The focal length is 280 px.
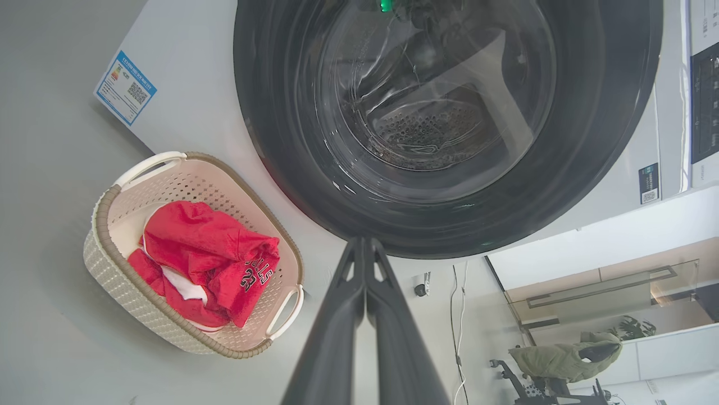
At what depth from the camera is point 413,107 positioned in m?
0.378

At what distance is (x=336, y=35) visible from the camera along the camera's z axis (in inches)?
12.56

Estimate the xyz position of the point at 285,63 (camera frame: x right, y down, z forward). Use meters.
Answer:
(-0.089, -0.176, 0.310)

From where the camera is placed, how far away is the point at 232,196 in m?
0.444

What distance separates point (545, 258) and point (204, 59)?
11.956 ft

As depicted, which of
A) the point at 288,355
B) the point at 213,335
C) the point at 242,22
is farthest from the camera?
the point at 288,355

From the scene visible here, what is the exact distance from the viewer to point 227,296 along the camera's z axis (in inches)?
15.38

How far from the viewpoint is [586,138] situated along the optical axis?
29.8 cm

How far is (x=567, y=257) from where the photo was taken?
3051 millimetres

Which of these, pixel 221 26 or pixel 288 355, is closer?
pixel 221 26

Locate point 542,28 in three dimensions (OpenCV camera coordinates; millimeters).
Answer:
(190, -201, 282)

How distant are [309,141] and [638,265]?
4.016 m

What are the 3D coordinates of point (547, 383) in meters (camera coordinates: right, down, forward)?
(1.427, 1.283, 2.091)

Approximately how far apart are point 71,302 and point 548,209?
600 mm

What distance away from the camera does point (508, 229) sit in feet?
1.211

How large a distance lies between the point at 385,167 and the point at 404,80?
0.124 m

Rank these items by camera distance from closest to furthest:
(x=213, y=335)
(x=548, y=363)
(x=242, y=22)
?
(x=242, y=22)
(x=213, y=335)
(x=548, y=363)

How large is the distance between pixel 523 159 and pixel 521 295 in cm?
389.1

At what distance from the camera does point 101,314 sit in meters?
0.338

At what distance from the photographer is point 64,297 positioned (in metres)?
0.313

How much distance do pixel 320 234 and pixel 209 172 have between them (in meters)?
0.201

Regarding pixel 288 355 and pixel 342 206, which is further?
pixel 288 355

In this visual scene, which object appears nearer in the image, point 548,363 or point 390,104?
point 390,104
